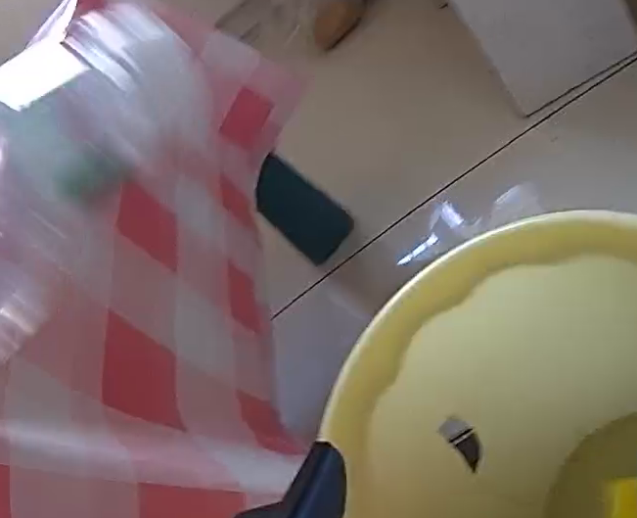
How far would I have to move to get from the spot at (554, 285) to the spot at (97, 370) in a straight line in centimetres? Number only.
22.6
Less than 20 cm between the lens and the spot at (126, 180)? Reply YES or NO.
NO
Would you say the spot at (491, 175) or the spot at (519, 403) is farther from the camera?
spot at (491, 175)
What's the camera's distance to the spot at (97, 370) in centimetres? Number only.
27.3
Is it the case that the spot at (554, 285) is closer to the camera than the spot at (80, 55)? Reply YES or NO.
YES
